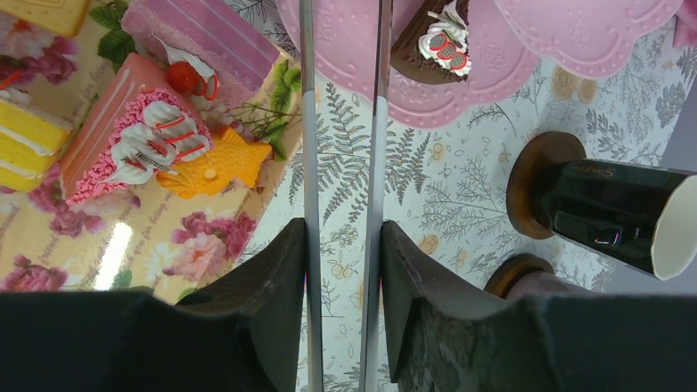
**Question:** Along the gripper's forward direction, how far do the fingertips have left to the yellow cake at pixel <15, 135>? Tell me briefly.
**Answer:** Around 0.035 m to go.

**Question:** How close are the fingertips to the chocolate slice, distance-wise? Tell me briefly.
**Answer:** Close to 0.146 m.

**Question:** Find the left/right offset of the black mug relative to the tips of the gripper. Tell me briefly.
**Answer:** My estimate is 0.207 m to the right.

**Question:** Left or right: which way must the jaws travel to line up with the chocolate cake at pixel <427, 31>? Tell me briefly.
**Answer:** Right.

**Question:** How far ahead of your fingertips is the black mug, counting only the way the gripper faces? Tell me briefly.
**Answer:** 0.081 m or so.

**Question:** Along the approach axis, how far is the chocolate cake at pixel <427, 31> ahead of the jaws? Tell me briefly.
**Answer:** Looks like 0.144 m.

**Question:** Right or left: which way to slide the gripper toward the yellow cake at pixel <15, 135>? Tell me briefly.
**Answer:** Confirmed: left.

